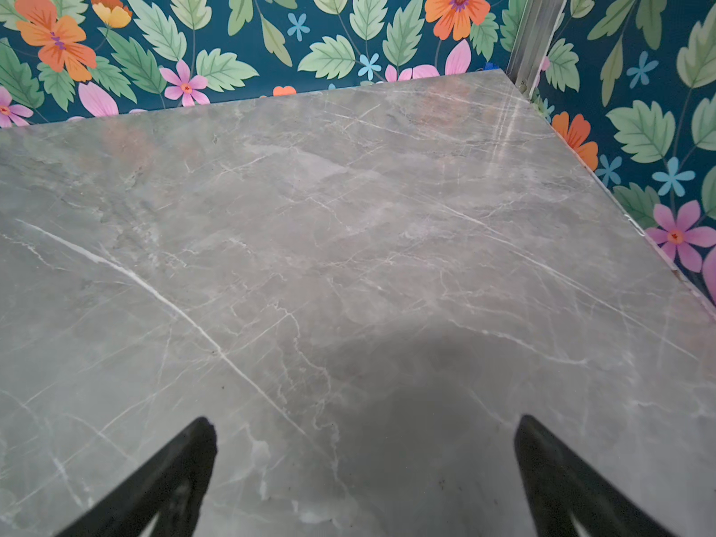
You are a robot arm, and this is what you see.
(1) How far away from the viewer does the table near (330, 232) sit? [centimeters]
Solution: 25.9 centimeters
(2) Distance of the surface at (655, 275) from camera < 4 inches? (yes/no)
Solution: no
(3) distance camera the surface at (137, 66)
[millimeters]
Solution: 385 millimeters
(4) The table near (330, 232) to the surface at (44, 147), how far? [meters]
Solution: 0.390 meters
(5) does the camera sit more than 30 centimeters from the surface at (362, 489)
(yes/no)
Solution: no
